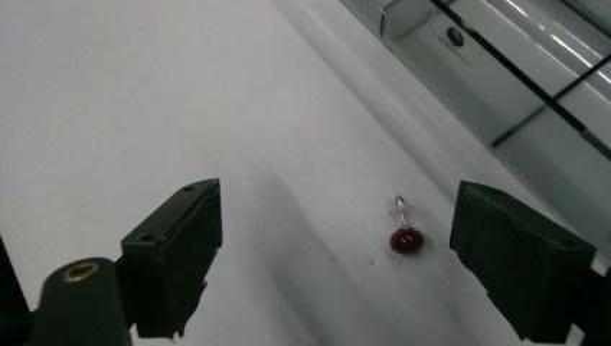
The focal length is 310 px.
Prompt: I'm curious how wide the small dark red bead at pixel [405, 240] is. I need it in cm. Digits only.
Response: 1.1

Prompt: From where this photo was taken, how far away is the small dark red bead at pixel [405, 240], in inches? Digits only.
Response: 4.2

